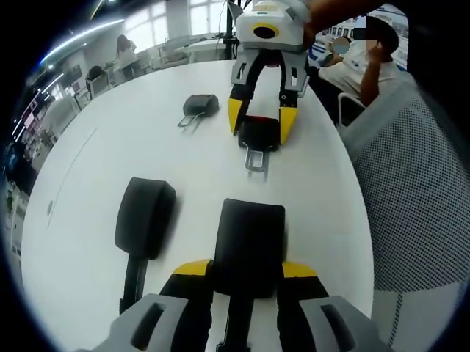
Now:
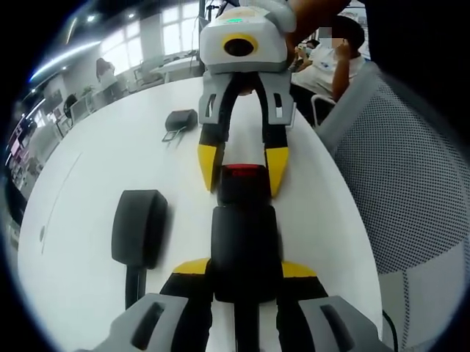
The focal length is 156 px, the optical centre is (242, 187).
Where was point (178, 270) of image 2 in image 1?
[178, 271]
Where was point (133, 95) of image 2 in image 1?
[155, 73]
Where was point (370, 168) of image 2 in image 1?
[390, 184]
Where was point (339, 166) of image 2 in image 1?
[359, 176]
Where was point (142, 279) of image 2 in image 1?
[143, 269]
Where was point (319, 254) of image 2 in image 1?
[322, 269]
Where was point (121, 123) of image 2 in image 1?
[139, 102]
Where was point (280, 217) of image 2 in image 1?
[290, 224]
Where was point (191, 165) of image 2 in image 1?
[205, 155]
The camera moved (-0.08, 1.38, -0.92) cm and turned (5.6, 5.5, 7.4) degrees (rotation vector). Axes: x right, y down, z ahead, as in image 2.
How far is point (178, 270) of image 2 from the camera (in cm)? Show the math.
In image 1: (178, 271)
Lens distortion: too large to triangulate
Estimated depth ~ 8.4 cm
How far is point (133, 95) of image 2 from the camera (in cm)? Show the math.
In image 1: (155, 73)
Lens distortion: too large to triangulate
Estimated depth ~ 48.3 cm
